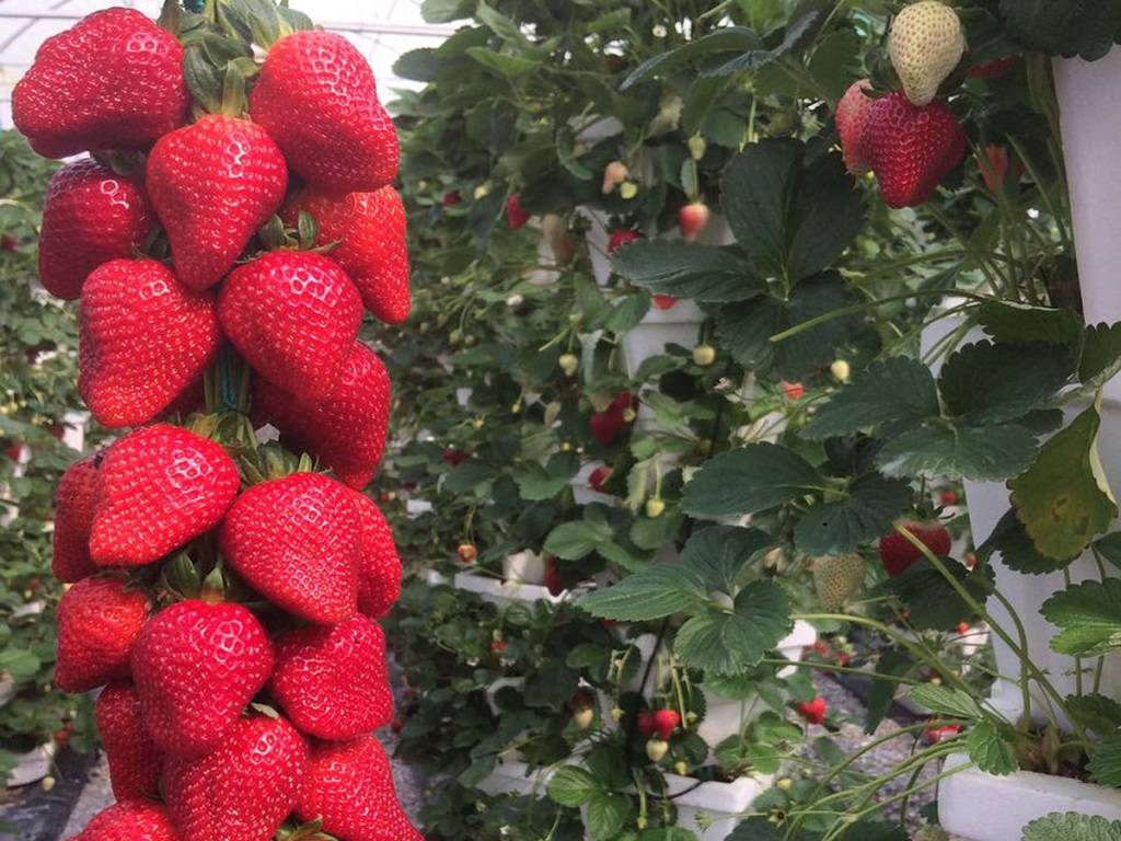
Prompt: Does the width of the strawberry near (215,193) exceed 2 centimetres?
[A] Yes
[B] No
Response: A

